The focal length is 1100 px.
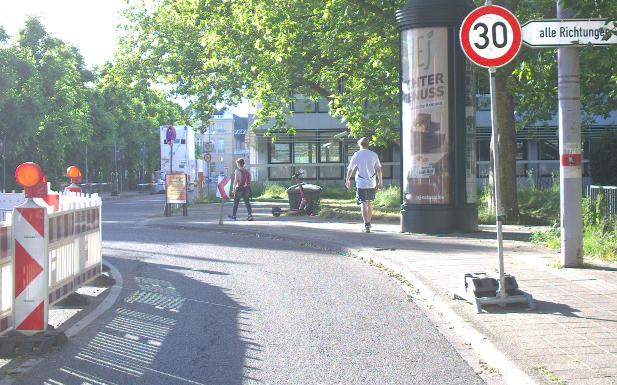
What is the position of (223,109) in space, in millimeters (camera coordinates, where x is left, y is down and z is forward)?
(3750, -3575, 50049)

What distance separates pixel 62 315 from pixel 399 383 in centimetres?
471

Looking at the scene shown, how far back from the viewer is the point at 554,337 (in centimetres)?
890

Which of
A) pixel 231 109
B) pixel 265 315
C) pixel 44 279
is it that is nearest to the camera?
pixel 44 279

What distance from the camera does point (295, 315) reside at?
36.6ft

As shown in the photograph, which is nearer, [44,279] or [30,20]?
[44,279]

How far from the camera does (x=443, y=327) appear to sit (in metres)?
10.5

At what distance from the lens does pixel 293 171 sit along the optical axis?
61.3m

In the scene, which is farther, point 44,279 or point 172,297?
point 172,297

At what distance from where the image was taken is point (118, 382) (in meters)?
7.75

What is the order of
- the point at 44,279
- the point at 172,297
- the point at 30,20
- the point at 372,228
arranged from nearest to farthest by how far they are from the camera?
the point at 44,279, the point at 172,297, the point at 372,228, the point at 30,20

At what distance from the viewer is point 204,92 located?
41.7 metres

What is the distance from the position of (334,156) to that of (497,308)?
167ft

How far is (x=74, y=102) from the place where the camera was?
60.3 m

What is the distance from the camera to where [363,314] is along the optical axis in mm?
11263

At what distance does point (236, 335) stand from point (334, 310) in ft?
6.72

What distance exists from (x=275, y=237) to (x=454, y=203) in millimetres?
3725

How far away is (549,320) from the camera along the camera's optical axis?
9.75 meters

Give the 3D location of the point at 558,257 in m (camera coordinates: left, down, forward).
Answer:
(-3.57, 0.97, 15.58)

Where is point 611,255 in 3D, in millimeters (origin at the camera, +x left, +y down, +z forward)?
(-4168, 916, 15051)

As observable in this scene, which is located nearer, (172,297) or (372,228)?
(172,297)

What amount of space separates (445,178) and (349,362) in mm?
12913

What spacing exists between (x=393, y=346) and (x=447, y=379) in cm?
142
